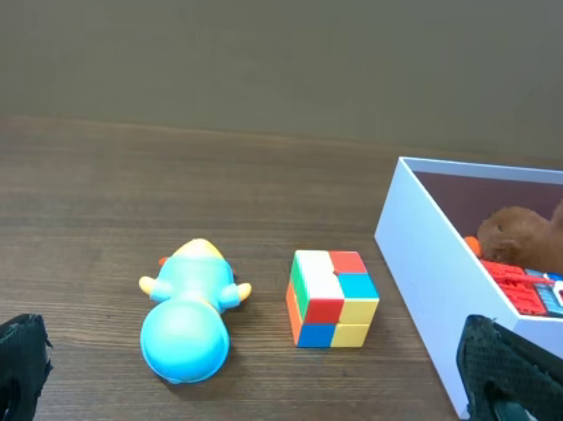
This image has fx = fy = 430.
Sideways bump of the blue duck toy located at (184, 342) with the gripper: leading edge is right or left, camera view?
Left
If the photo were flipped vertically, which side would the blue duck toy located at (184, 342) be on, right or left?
Left
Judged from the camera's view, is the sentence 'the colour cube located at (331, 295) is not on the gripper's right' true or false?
False
